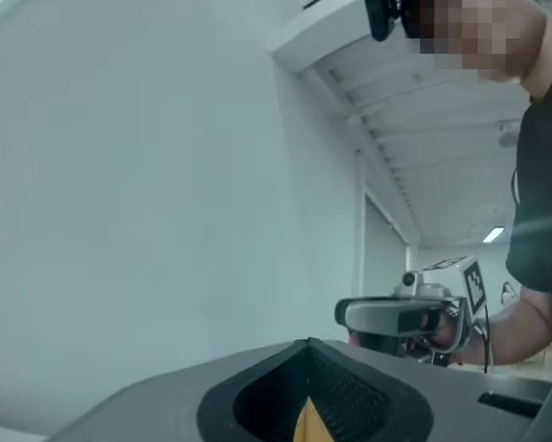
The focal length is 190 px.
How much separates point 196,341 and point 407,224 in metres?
3.375

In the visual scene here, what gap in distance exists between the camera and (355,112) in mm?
1343

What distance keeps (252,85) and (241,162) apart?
0.419 m

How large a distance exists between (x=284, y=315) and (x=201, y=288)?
0.420 meters

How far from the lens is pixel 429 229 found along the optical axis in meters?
2.862

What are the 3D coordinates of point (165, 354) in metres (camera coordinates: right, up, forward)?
(-0.345, -0.391, 0.471)

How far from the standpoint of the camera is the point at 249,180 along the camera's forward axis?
779 millimetres

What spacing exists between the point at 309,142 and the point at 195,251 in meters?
0.873

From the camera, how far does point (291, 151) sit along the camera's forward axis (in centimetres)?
97.9

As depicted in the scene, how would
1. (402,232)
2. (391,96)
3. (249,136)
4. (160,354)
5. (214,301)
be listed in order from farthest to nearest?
1. (402,232)
2. (391,96)
3. (249,136)
4. (214,301)
5. (160,354)

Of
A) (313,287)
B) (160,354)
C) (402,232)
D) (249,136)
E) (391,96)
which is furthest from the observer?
(402,232)

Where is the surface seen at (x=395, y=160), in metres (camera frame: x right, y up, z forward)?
(1.243, 0.670, 1.804)

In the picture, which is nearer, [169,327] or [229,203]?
[169,327]

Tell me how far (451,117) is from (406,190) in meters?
1.163

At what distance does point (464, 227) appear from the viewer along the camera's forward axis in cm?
246.0

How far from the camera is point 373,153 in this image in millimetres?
1600

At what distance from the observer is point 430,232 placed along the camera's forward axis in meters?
2.906

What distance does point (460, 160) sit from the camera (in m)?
1.462

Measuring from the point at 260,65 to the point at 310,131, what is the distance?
46.1 cm

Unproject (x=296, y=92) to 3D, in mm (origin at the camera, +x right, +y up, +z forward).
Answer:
(108, 774, 1064)

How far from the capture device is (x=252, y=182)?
2.594ft

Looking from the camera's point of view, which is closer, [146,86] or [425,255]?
[146,86]

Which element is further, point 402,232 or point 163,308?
point 402,232
